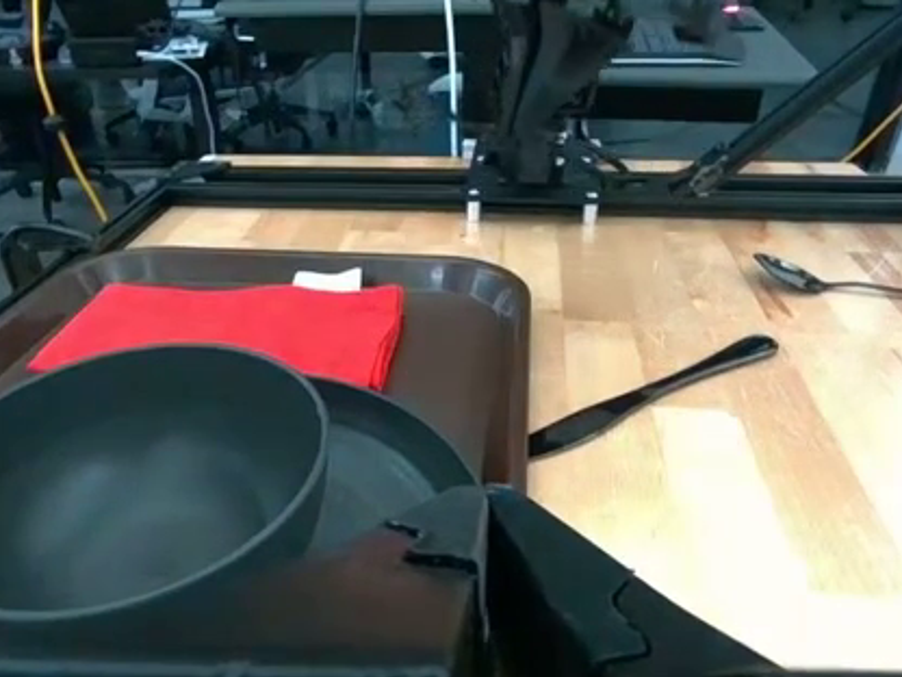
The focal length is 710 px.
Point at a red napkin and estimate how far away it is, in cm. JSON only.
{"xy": [330, 333], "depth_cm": 46.0}
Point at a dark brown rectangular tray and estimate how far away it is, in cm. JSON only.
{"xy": [460, 372], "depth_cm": 44.0}
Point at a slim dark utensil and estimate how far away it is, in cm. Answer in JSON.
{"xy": [595, 419], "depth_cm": 39.7}
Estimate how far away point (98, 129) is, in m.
3.399
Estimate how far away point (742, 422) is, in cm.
39.5
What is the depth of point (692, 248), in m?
0.591
